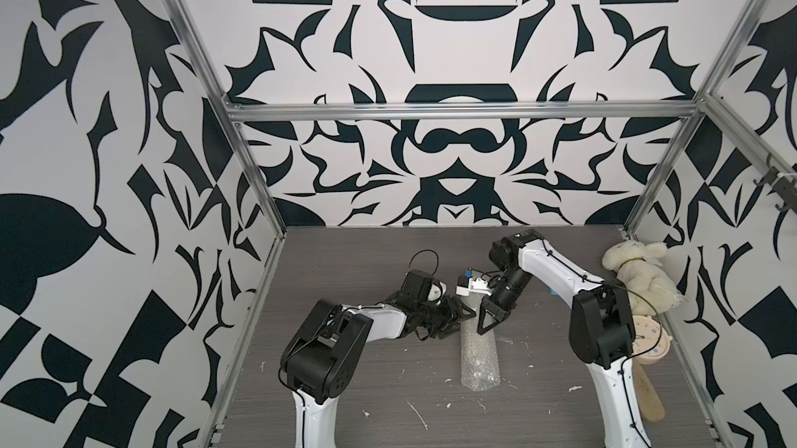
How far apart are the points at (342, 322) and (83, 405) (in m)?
0.427
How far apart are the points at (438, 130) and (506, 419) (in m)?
0.756
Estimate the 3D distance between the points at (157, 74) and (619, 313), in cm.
97.8
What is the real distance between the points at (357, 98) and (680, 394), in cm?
107.2
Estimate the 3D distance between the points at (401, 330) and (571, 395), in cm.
45.6
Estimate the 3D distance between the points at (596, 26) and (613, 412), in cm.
80.3
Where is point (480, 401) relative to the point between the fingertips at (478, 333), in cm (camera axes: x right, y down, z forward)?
0.2, 15.6, -1.8
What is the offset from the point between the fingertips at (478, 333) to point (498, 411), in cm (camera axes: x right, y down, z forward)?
4.3, 17.4, -3.1
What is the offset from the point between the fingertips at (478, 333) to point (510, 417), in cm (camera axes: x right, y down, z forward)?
6.9, 18.7, -3.8
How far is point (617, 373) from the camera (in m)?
0.624
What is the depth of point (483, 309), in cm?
86.3
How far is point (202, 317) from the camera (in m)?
0.877
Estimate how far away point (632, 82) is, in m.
0.912
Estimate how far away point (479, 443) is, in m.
0.820
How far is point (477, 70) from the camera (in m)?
0.885
